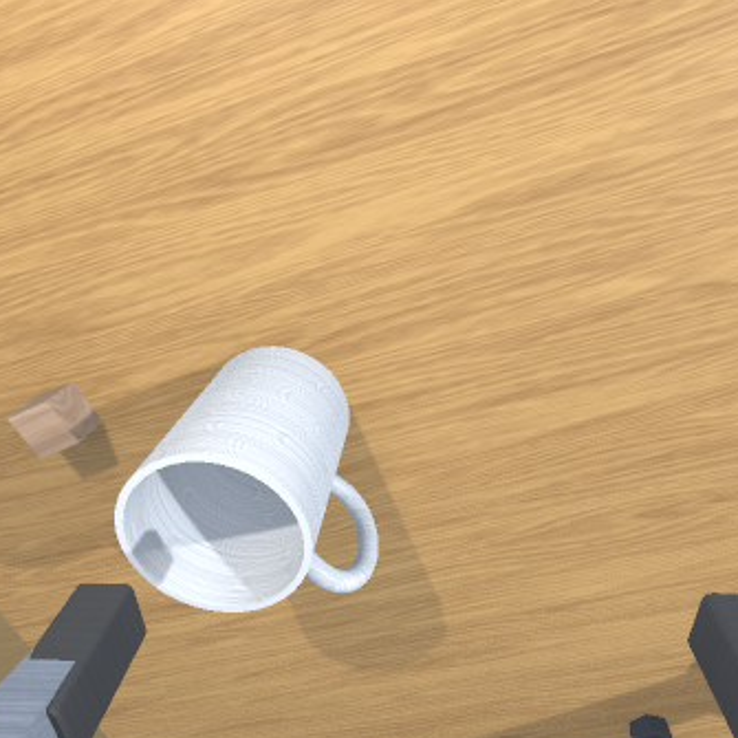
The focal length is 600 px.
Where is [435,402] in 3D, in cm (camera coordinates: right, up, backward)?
(3.5, -1.9, -31.4)

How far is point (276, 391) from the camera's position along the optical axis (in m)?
0.266

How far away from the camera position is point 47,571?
0.383 meters

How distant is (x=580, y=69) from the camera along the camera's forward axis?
0.256 metres

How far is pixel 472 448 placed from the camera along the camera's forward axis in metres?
0.321

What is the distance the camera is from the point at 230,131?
279mm

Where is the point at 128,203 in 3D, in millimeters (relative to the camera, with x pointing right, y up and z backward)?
(-106, 70, -295)

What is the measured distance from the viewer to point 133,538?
9.13 inches

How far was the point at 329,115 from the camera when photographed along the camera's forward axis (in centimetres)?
27.3

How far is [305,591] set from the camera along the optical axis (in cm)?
37.0
